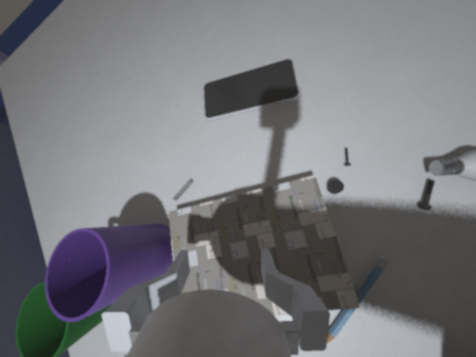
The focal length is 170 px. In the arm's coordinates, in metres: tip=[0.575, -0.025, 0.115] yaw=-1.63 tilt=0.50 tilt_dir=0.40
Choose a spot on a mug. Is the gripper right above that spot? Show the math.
Mug: pixel (87, 266)
Where the gripper would land: (239, 250)
Offset right in the image ≈ -0.174 m
Offset up in the image ≈ -0.016 m
Image right, in the arm's axes = (cos(yaw), sin(yaw)) = (cos(-1.63), sin(-1.63)) = (-0.059, -0.998)
Image up, in the arm's axes = (-sin(yaw), cos(yaw)) = (0.998, -0.059)
Move = offset right × image right + offset up × image up = -0.174 × (-0.059, -0.998) + (-0.016) × (0.998, -0.059) = (-0.006, 0.175) m
Goal = tip + move = (0.575, -0.025) + (-0.006, 0.175) = (0.569, 0.150) m
Distance to move = √((-0.006)² + 0.175²) = 0.175 m
Lined up (within 0.02 m)? 0.175 ≥ 0.02, so no
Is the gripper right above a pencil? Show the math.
Pencil: pixel (361, 296)
Where the gripper would land: (239, 250)
Offset right in the image ≈ 0.127 m
Offset up in the image ≈ -0.045 m
Image right, in the arm's axes = (cos(yaw), sin(yaw)) = (cos(-1.63), sin(-1.63)) = (-0.059, -0.998)
Image up, in the arm's axes = (-sin(yaw), cos(yaw)) = (0.998, -0.059)
Move = offset right × image right + offset up × image up = 0.127 × (-0.059, -0.998) + (-0.045) × (0.998, -0.059) = (-0.052, -0.124) m
Goal = tip + move = (0.575, -0.025) + (-0.052, -0.124) = (0.523, -0.149) m
Distance to move = √((-0.052)² + (-0.124)²) = 0.134 m
Lined up (within 0.02 m)? 0.134 ≥ 0.02, so no
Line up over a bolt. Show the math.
Bolt: pixel (347, 158)
Where the gripper would land: (239, 250)
Offset right in the image ≈ 0.136 m
Offset up in the image ≈ 0.107 m
Image right, in the arm's axes = (cos(yaw), sin(yaw)) = (cos(-1.63), sin(-1.63)) = (-0.059, -0.998)
Image up, in the arm's axes = (-sin(yaw), cos(yaw)) = (0.998, -0.059)
Move = offset right × image right + offset up × image up = 0.136 × (-0.059, -0.998) + 0.107 × (0.998, -0.059) = (0.099, -0.142) m
Goal = tip + move = (0.575, -0.025) + (0.099, -0.142) = (0.674, -0.167) m
Distance to move = √(0.099² + (-0.142)²) = 0.173 m
Lined up before the move (within 0.02 m)? 0.173 ≥ 0.02, so no
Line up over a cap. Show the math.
Cap: pixel (335, 187)
Where the gripper would land: (239, 250)
Offset right in the image ≈ 0.115 m
Offset up in the image ≈ 0.071 m
Image right, in the arm's axes = (cos(yaw), sin(yaw)) = (cos(-1.63), sin(-1.63)) = (-0.059, -0.998)
Image up, in the arm's axes = (-sin(yaw), cos(yaw)) = (0.998, -0.059)
Move = offset right × image right + offset up × image up = 0.115 × (-0.059, -0.998) + 0.071 × (0.998, -0.059) = (0.064, -0.119) m
Goal = tip + move = (0.575, -0.025) + (0.064, -0.119) = (0.639, -0.144) m
Distance to move = √(0.064² + (-0.119)²) = 0.135 m
Lined up before the move (within 0.02 m)? 0.135 ≥ 0.02, so no
